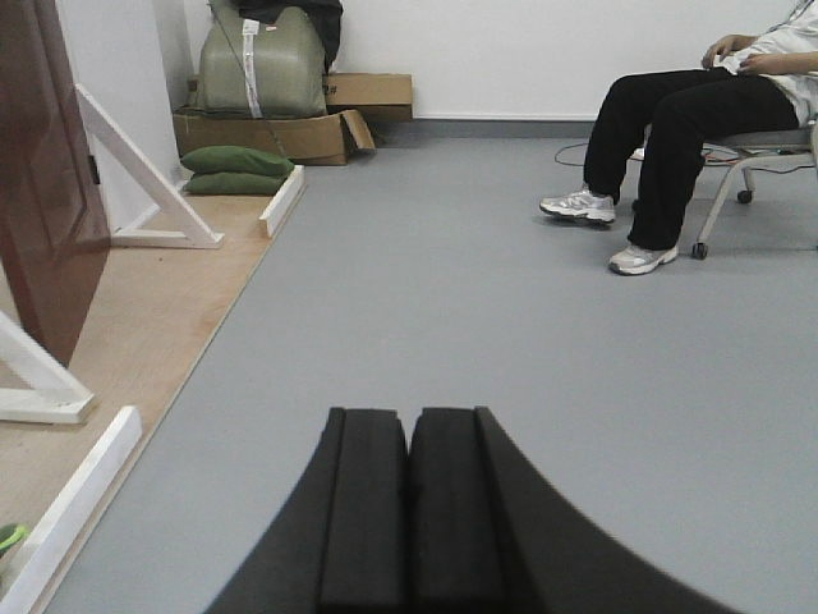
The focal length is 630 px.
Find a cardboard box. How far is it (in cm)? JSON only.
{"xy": [381, 96], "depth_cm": 331.7}
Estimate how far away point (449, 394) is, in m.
1.594
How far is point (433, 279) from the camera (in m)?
2.143
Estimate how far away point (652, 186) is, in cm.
210.5
